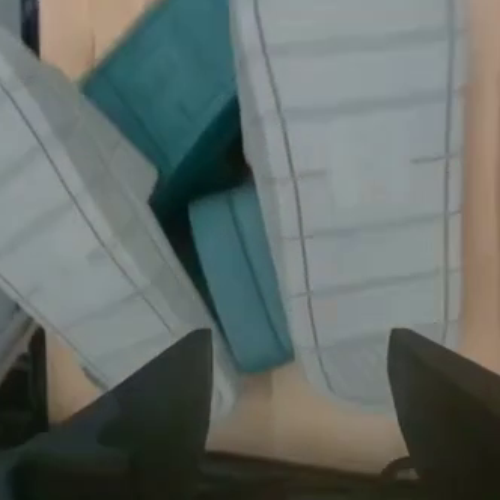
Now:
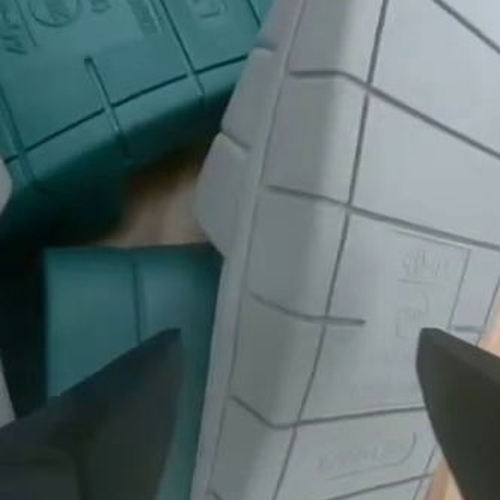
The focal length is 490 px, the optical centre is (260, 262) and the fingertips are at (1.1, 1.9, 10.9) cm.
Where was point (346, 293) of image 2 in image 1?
[301, 157]
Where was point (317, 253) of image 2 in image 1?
[270, 144]
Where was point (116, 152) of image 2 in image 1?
[208, 141]
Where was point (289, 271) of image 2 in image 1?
[267, 161]
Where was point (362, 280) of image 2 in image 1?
[309, 146]
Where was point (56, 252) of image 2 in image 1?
[193, 201]
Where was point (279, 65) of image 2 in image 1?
[237, 62]
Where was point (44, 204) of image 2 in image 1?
[183, 178]
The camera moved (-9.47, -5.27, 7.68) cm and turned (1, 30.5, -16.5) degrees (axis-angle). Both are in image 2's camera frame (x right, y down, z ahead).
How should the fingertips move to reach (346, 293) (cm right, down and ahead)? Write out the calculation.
Same point in image 1: (301, 157)
Lens distortion: small
Without the rotation = (301, 157) rotated by (-1, -30.5, 16.5) degrees = (60, 134)
Shift in x = 60 - 346 = -286 px
Pixels from centre = 60 - 260 = -200 px
Depth = (focal length * move right - pixels from centre * move ahead) / shift = (490 * (-9.47) - (-200) * 7.68) / (-286) = (-4640.3 - (-1536)) / (-286) = -3104.3 / (-286) = 10.9 cm
Right of the camera = (x - centre x) * depth / focal length = (346 - 260) * 10.9 / 490 = 1.9 cm
Down from the camera = (y - centre y) * depth / focal length = (293 - 262) * 10.9 / 490 = 0.7 cm
From the fingertips = (right, down, depth) - fingertips = (1.9, 0.7, 10.9) - (1.1, 1.9, 10.9) = (0.8, -1.2, 0.0) cm
Would closing now pinch that exact spot? maybe
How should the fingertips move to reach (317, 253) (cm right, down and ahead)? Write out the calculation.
Same point in image 1: (270, 144)
Lens distortion: small
Without the rotation = (270, 144) rotated by (-1, -30.5, 16.5) degrees = (29, 107)
Shift in x = 29 - 317 = -288 px
Pixels from centre = 29 - 260 = -231 px
Depth = (focal length * move right - pixels from centre * move ahead) / shift = (490 * (-9.47) - (-231) * 7.68) / (-288) = (-4640.3 - (-1774.08)) / (-288) = -2866.22 / (-288) = 10.0 cm
Right of the camera = (x - centre x) * depth / focal length = (317 - 260) * 10.0 / 490 = 1.2 cm
Down from the camera = (y - centre y) * depth / focal length = (253 - 262) * 10.0 / 490 = -0.2 cm
From the fingertips = (right, down, depth) - fingertips = (1.2, -0.2, 10.0) - (1.1, 1.9, 10.9) = (0.1, -2.1, -0.9) cm
Would closing now pinch that exact spot? no
